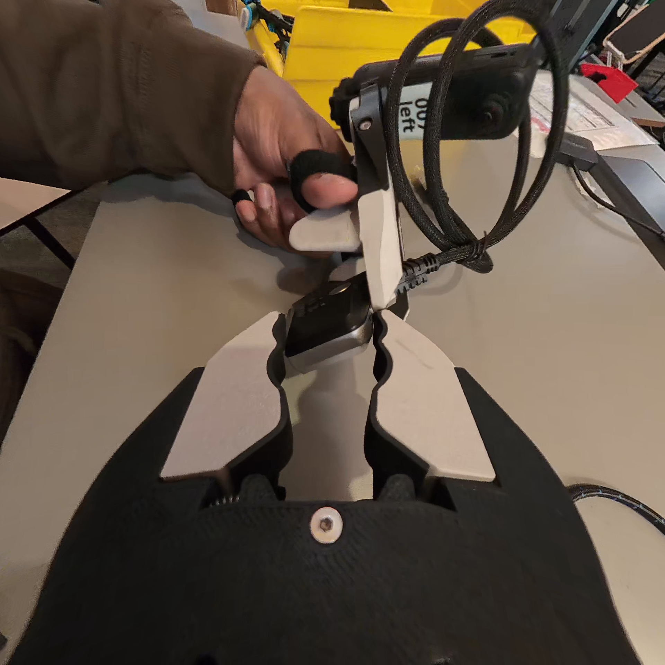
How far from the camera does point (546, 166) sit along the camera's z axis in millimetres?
157

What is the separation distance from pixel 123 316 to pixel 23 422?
7.6cm

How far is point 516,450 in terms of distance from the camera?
0.067 m

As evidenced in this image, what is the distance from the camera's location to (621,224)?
0.336 meters

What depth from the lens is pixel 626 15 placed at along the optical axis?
7.403 ft

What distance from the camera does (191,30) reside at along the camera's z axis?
0.547 feet

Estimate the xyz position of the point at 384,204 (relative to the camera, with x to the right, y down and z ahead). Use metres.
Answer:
(0.025, -0.060, 0.132)

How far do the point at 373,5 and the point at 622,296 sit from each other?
433mm

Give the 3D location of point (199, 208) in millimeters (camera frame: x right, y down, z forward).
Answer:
(-117, -109, 246)

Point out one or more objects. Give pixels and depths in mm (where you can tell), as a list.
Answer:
- coiled black braided cable (539, 144)
- ribbed strain relief (417, 273): 144 mm
- pale table (162, 287): 206 mm
- yellow bin (360, 43): 258 mm

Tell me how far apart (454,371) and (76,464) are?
19.6 cm

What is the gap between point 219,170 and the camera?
196 mm

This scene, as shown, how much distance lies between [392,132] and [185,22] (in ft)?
0.505

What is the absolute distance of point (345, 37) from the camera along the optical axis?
250mm

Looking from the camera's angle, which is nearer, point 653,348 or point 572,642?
point 572,642

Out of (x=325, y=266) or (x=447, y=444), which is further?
(x=325, y=266)

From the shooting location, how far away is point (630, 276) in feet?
0.965

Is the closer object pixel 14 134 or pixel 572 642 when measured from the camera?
pixel 572 642
